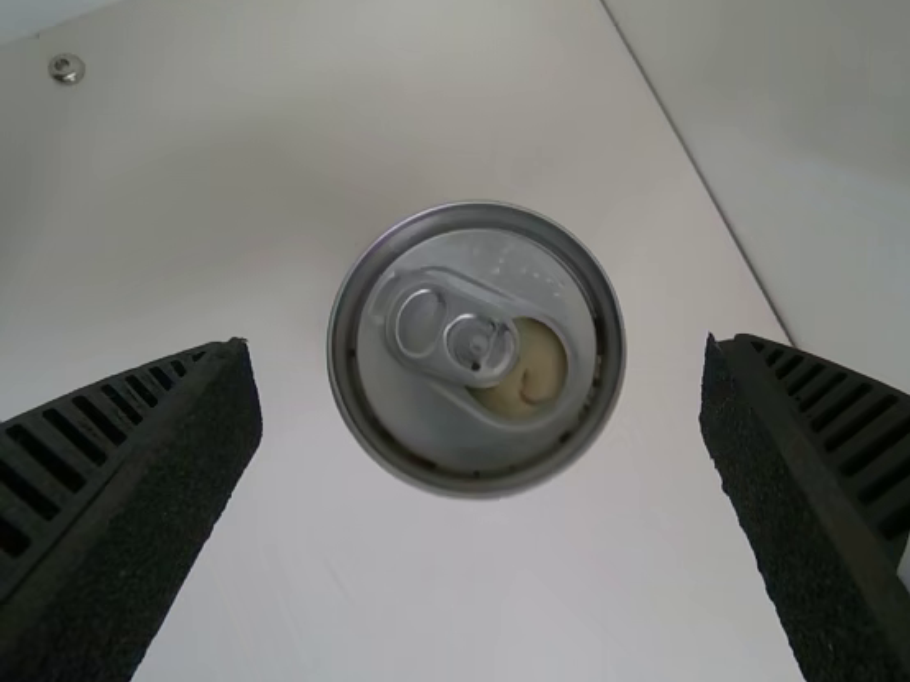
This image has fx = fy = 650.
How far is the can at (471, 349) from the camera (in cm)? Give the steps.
Physical size ≈ 12.1 cm
Opposite edges: (329, 349), (625, 349)
Size in the image = 625 - 329 = 296 px
Distance from the camera = focal length × physical size / size in the image = 650 × 12.1 / 296 = 26.6 cm
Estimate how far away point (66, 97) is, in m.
0.262
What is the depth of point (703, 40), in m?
0.254
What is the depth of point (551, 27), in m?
0.288
